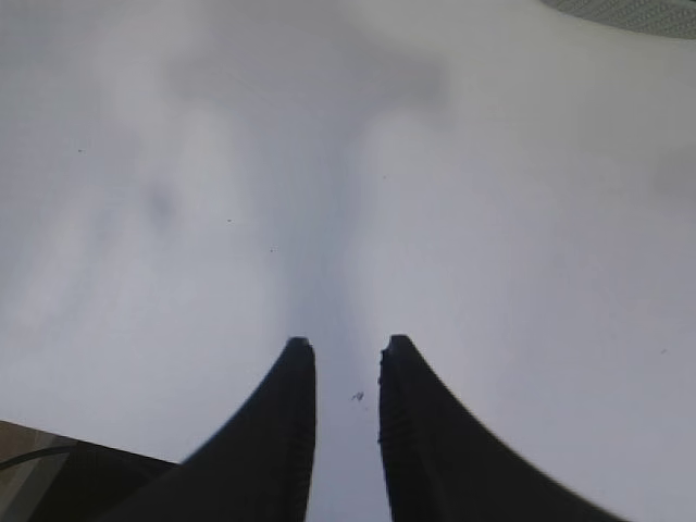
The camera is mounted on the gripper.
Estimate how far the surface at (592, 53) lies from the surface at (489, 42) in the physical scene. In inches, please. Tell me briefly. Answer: Best guess: 2.4 in.
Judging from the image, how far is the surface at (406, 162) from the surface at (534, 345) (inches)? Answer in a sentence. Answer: That's roughly 5.5 in.
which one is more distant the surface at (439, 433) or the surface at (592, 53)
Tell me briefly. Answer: the surface at (592, 53)
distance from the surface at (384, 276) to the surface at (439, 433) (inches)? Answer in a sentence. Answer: My estimate is 10.3 in.
